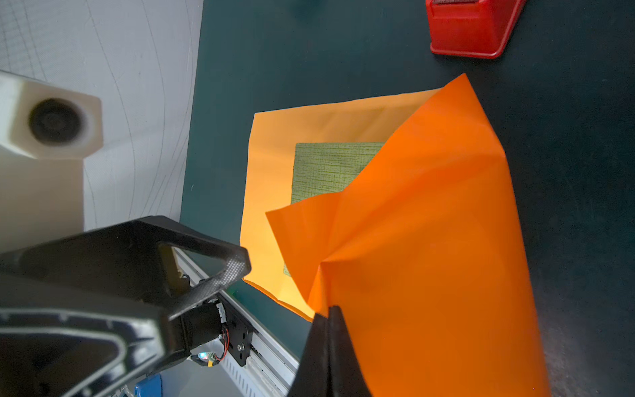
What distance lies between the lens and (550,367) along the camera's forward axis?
16.7cm

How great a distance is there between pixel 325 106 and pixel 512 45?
0.199 meters

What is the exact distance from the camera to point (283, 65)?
1.207 feet

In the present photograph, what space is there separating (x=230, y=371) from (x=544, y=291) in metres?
0.497

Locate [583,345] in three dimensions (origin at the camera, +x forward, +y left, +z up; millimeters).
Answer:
(156, -188, -97)

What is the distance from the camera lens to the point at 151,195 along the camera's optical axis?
0.615m

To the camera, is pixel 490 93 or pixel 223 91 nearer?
pixel 490 93

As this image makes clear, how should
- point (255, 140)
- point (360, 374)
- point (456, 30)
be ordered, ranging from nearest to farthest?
1. point (360, 374)
2. point (456, 30)
3. point (255, 140)

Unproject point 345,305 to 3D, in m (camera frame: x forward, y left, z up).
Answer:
(0.106, -0.014, -0.047)

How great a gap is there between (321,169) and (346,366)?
17.0 cm

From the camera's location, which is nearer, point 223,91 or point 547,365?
point 547,365

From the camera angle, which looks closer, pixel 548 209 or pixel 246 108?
pixel 548 209

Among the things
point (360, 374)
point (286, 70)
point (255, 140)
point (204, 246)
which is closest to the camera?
point (360, 374)

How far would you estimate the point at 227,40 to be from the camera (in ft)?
1.616

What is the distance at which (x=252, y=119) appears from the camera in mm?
420

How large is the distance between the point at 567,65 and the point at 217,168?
1.757 ft

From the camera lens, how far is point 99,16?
473 mm

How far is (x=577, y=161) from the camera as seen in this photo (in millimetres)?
157

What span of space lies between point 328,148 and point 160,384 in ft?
2.806

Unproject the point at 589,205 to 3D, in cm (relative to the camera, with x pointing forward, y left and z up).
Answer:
(15.4, -19.4, -0.5)

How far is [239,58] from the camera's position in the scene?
0.457 m

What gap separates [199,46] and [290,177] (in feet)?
1.643

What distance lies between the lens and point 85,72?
48.0cm
